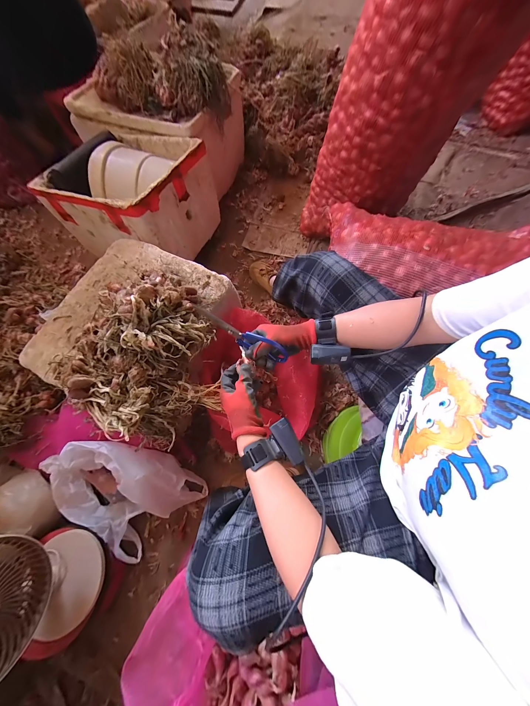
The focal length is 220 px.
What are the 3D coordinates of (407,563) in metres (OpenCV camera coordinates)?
(0.194, 0.287, 0.303)

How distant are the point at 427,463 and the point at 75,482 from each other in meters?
0.938

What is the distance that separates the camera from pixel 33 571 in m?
0.482

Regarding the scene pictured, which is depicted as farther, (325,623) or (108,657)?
(108,657)

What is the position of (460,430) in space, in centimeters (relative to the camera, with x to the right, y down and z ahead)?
(19.5, 7.8, 22.3)

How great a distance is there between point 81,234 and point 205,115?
696mm

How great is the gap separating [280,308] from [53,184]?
0.919 metres

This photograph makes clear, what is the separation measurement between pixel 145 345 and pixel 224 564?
1.239 feet

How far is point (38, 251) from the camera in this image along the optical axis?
1137mm

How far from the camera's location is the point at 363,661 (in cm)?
18.9

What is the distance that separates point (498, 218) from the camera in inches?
44.52

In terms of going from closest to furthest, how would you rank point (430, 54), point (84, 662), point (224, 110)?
point (430, 54), point (84, 662), point (224, 110)

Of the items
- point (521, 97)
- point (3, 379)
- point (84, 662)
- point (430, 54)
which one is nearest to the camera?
point (430, 54)

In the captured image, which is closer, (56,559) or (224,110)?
(56,559)

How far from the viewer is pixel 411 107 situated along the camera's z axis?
1.975 ft

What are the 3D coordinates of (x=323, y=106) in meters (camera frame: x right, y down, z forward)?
(0.408, -1.707, 1.542)

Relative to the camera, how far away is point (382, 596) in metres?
0.224

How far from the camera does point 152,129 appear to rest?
884 mm

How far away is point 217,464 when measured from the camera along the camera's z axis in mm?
777

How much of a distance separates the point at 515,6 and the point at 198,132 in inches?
36.70

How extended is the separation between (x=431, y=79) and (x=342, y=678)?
1.064 meters

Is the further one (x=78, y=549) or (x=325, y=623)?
(x=78, y=549)

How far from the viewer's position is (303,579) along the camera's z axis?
240mm
